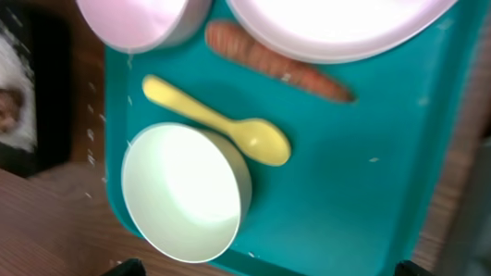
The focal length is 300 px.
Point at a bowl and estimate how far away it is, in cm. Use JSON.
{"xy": [138, 26], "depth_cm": 27.0}
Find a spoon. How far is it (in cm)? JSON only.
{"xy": [259, 139], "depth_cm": 24.8}
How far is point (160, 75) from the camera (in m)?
0.285
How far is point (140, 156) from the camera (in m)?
0.275
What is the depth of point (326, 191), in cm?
24.9
